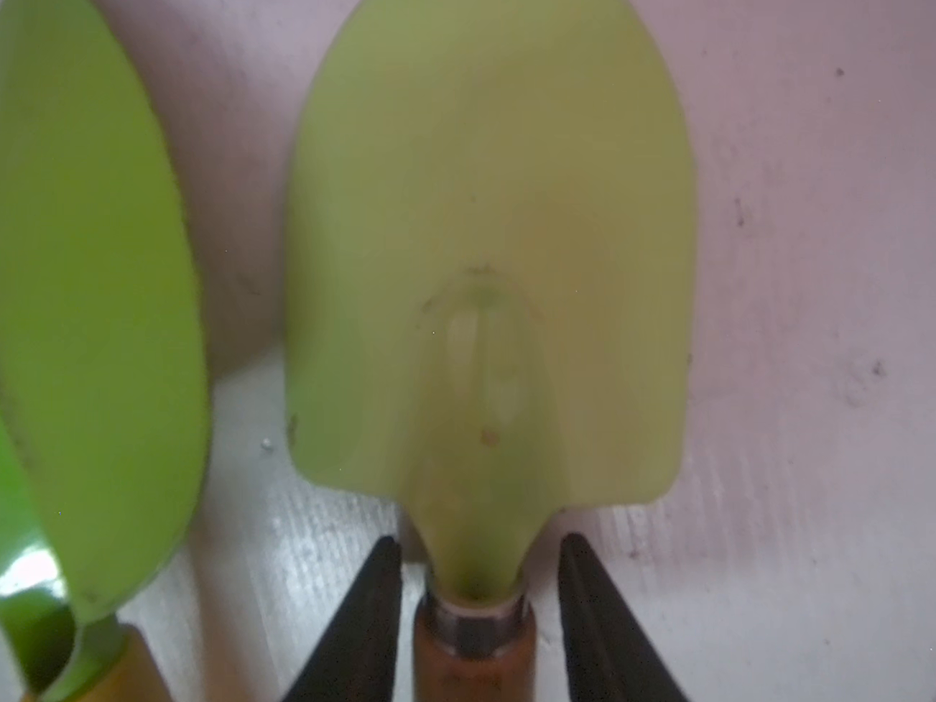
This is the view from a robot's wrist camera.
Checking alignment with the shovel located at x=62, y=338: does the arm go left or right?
Left.
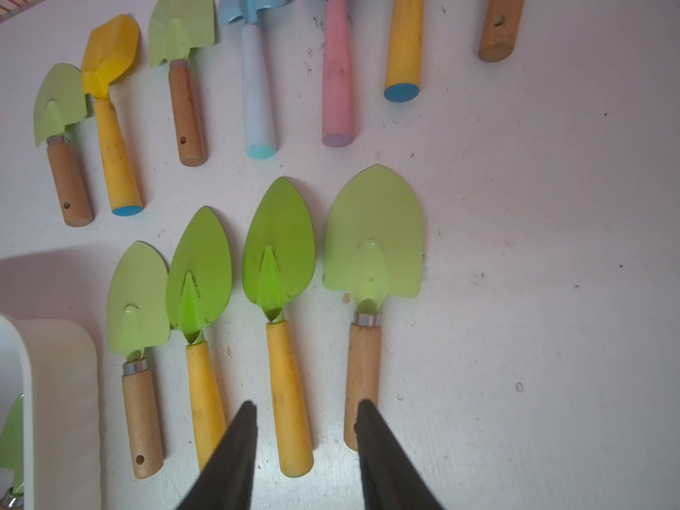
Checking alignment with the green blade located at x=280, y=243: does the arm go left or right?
Left.
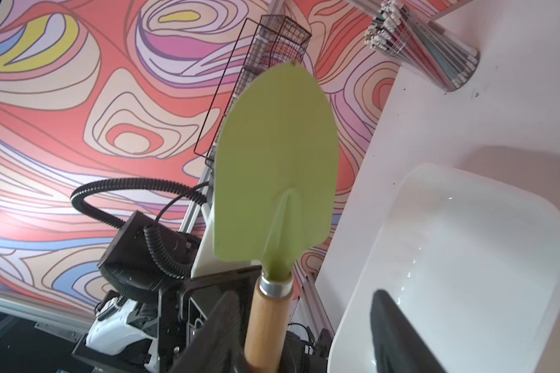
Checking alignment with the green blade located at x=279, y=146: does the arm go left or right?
Left.
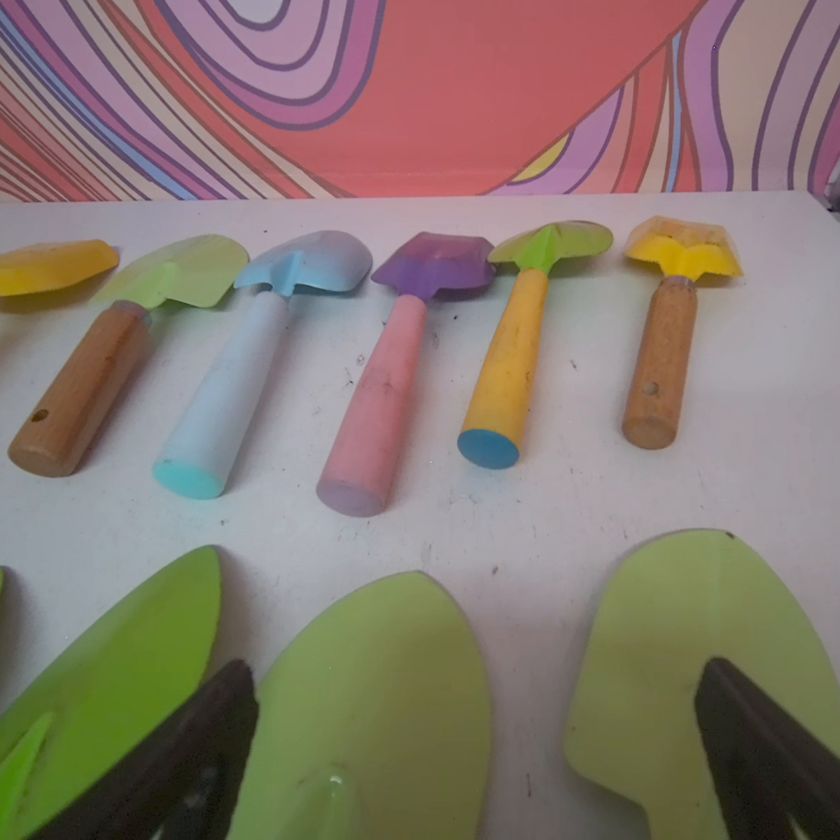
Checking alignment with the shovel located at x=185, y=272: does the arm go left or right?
Left.
